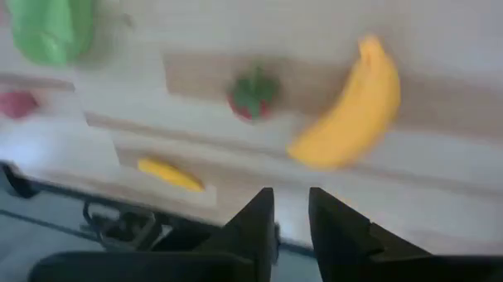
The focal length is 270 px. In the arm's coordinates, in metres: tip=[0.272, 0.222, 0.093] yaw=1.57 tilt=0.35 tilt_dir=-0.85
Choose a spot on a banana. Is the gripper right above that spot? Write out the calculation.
Banana: pixel (348, 107)
Spot straight below the gripper: (320, 96)
Offset right in the picture ~ 0.019 m
Offset up in the picture ~ 0.006 m (measured parallel to the ground, though from here the point appears below the landing spot)
Picture right, in the arm's axes = (cos(yaw), sin(yaw)) = (cos(1.57), sin(1.57)) = (0.001, 1.000)
Picture up, in the arm's axes = (-sin(yaw), cos(yaw)) = (-1.000, 0.001)
Move = offset right * picture right + offset up * picture up = 0.019 * (0.001, 1.000) + 0.006 * (-1.000, 0.001) = (-0.006, 0.019) m
New position = tip + move = (0.272, 0.222) + (-0.006, 0.019) = (0.266, 0.241) m
Distance to move = sqrt((-0.006)**2 + 0.019**2) = 0.01992 m
Lined up (within 0.02 m)? 0.01992 < 0.02, so yes
